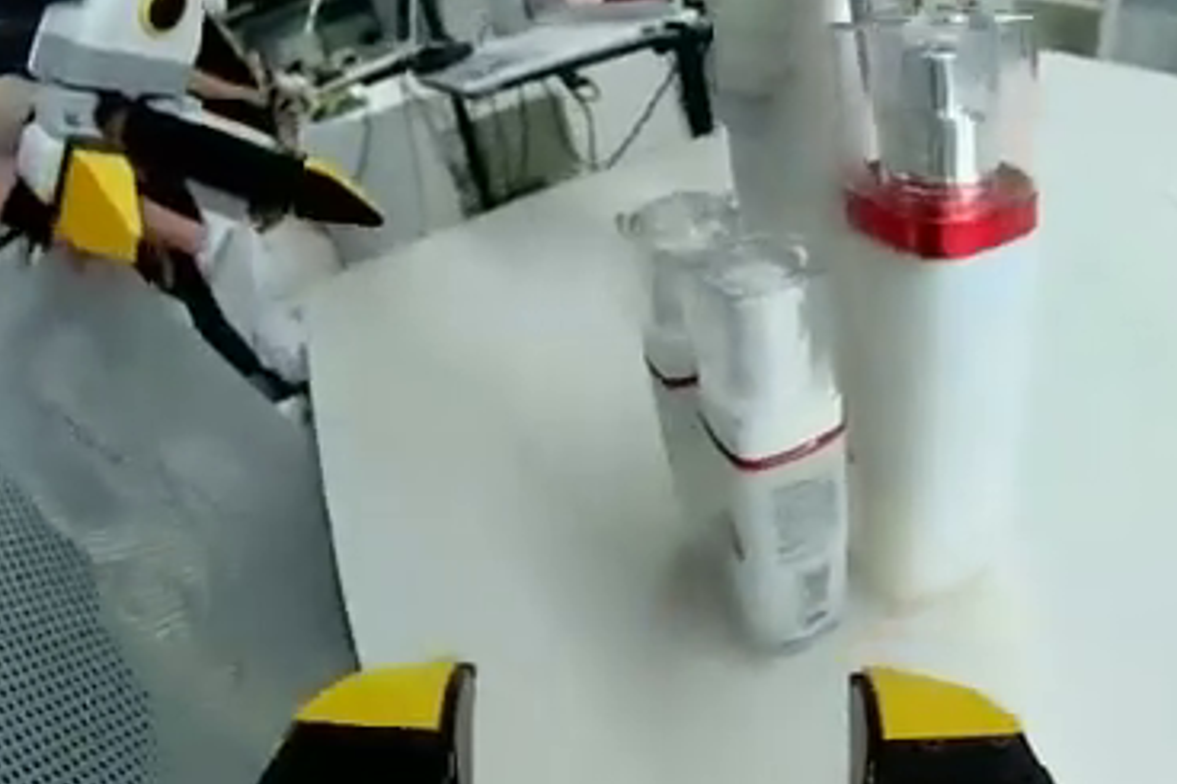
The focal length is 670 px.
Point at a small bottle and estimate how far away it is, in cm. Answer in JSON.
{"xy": [756, 296], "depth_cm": 13.5}
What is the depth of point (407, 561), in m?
0.249
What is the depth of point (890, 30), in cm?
12.7
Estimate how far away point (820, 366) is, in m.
0.142
